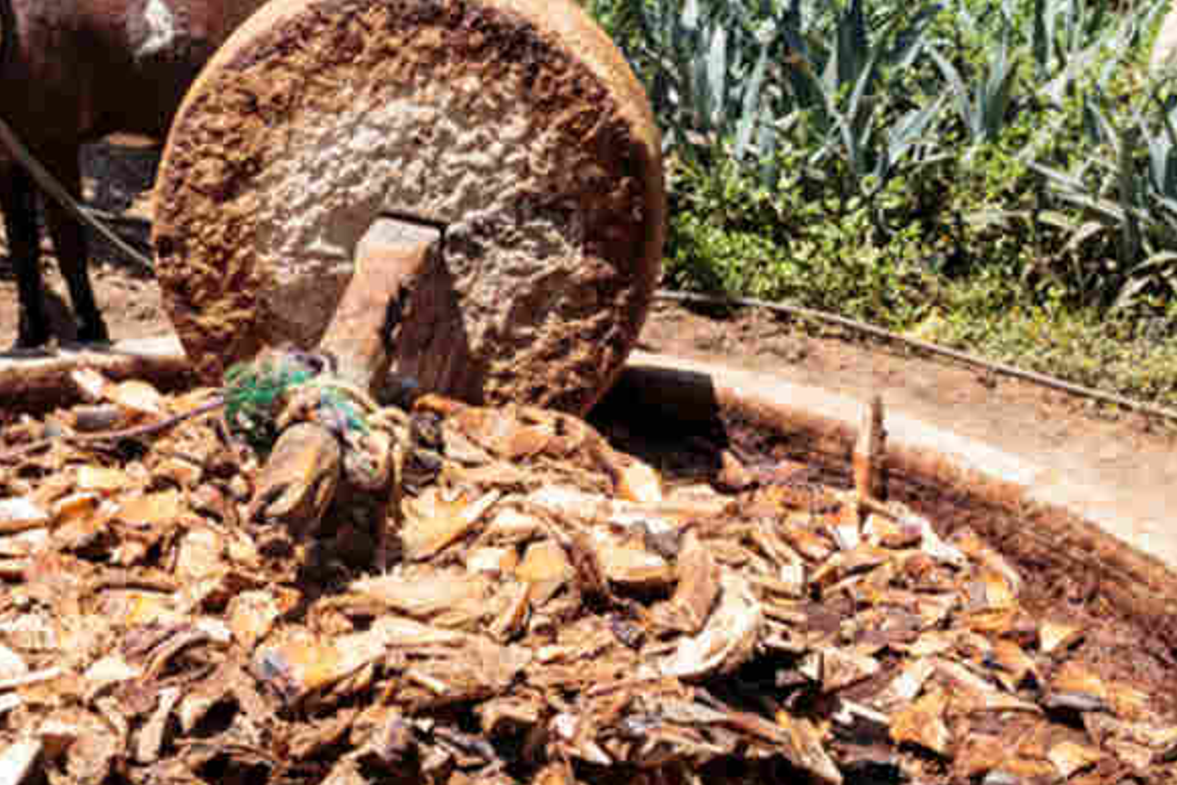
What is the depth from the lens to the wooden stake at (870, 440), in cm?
402.3
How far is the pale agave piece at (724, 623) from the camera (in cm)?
303.5
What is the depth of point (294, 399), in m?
3.430
